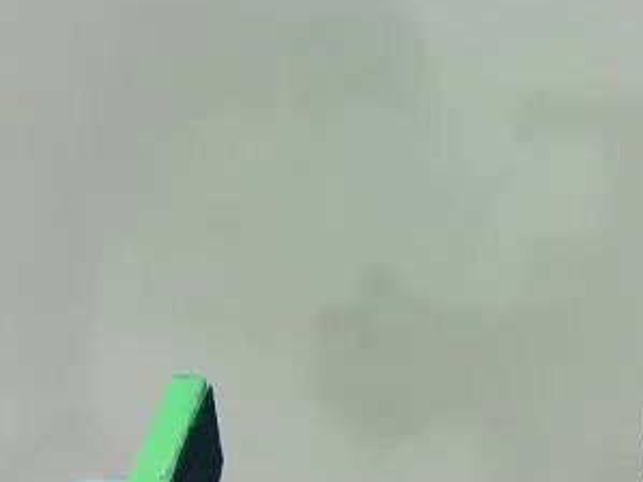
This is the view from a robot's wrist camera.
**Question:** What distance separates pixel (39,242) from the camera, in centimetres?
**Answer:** 26.0 centimetres

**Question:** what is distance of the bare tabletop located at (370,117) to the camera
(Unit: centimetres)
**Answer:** 26.9 centimetres

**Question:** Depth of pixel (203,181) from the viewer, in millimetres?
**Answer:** 265 millimetres

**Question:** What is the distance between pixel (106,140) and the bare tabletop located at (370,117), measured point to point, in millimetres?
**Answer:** 92 millimetres

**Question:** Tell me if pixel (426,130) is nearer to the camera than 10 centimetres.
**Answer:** No

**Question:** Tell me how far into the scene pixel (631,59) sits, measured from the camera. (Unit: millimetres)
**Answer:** 276 millimetres

